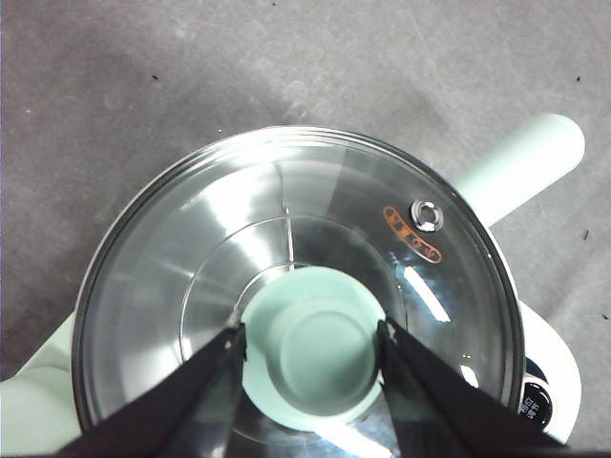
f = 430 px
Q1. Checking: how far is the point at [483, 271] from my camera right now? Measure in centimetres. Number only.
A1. 16.8

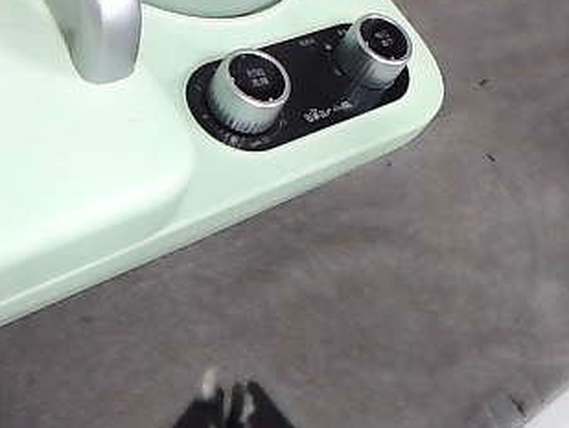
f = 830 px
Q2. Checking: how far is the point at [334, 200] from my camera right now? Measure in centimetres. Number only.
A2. 44.6

